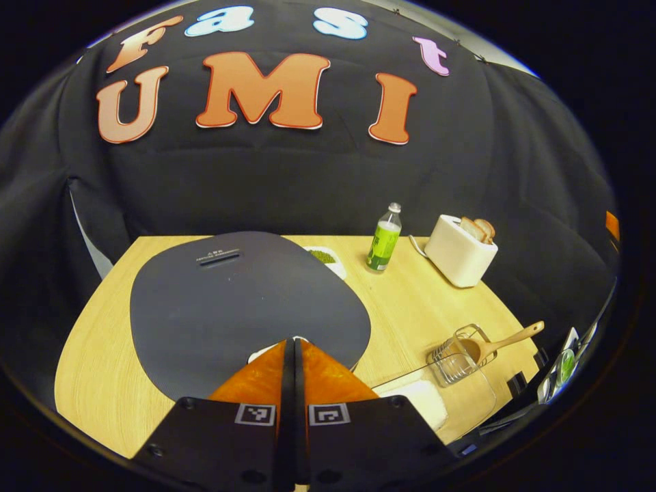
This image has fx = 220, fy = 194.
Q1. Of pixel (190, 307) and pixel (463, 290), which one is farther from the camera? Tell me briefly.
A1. That would be pixel (463, 290).

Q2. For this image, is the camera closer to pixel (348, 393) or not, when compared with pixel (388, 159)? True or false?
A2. true

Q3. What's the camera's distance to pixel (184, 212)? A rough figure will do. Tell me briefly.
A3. The camera is 63 cm from pixel (184, 212).

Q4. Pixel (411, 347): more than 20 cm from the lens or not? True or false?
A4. true

